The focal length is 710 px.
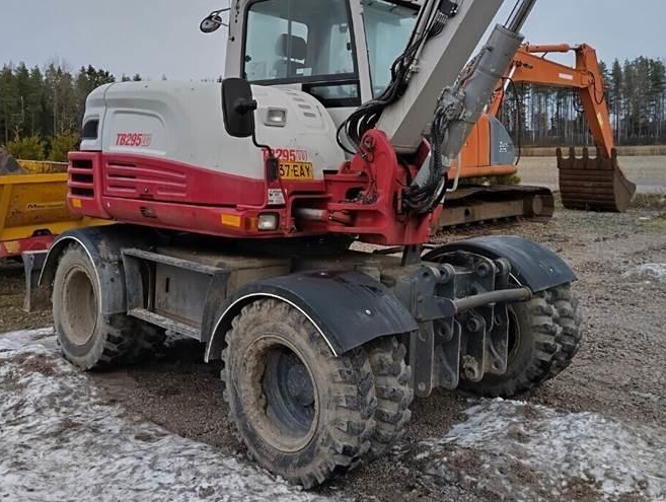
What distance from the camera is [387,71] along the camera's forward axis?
4.65 meters

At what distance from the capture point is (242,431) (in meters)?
4.06

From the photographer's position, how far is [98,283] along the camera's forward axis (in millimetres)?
5302

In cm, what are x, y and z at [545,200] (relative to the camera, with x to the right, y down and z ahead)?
(458, -111, 1564)

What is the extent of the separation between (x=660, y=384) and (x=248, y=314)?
3187 mm

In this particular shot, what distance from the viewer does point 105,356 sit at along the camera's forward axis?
539 cm

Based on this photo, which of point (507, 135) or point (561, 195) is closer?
point (507, 135)

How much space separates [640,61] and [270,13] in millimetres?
70703

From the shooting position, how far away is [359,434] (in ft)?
11.7

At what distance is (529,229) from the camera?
47.0ft

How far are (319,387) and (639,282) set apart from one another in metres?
6.49

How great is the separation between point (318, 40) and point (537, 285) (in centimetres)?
219

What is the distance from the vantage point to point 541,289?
4.77m

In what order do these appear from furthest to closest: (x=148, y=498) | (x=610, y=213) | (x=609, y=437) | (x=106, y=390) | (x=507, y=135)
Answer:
(x=610, y=213) > (x=507, y=135) > (x=106, y=390) > (x=609, y=437) > (x=148, y=498)

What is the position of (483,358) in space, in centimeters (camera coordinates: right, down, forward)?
(91, 65, 449)

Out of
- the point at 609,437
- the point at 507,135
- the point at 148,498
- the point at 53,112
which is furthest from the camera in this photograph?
the point at 53,112

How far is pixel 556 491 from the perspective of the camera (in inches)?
147

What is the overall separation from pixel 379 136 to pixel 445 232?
988 centimetres

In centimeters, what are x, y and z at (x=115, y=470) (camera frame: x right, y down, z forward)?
(-118, 118, 390)

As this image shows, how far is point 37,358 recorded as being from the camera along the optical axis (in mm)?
5761

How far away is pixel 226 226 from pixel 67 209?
15.7 feet

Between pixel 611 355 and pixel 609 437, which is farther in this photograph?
pixel 611 355
